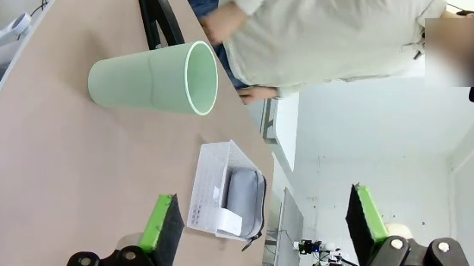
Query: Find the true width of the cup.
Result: 7.2 centimeters.
